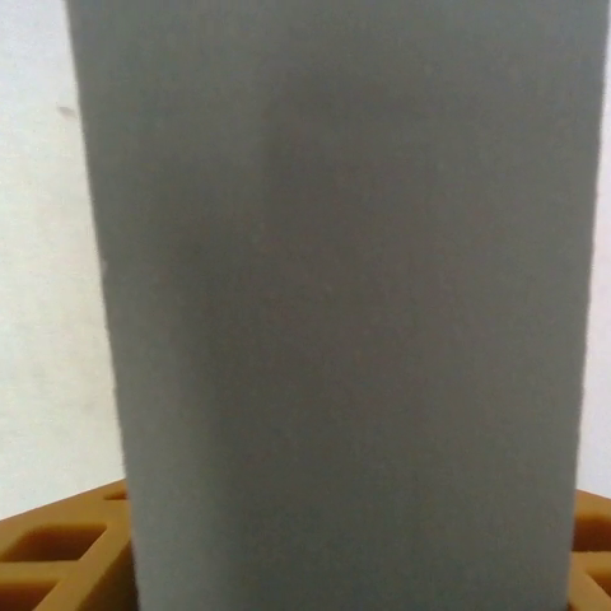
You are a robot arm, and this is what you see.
Is the fingertip distance to the box located at (348,293) shorter than 40 mm? (yes/no) -> No.
